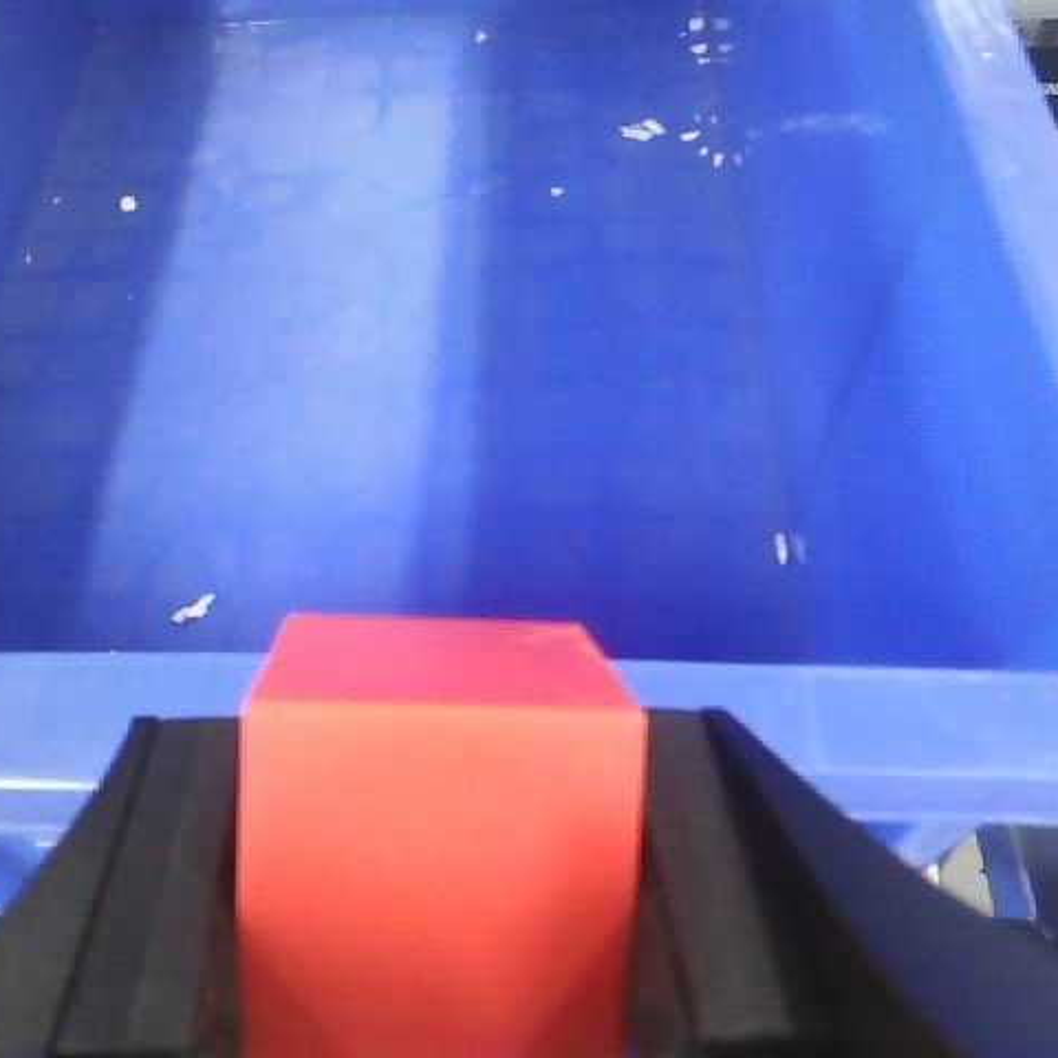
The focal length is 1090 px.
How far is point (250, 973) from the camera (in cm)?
9.1
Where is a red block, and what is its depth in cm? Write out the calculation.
Position in the image: (439, 825)
Edges: (238, 834), (637, 847)
Apparent span = √((637 - 238)² + (847 - 834)²) = 399 px
Actual span ≈ 3.3 cm
Distance from the camera = focal length · actual span / apparent span = 1090 · 3.3 / 399 = 9.0 cm
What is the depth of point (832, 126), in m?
0.337
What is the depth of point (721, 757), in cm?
10.2
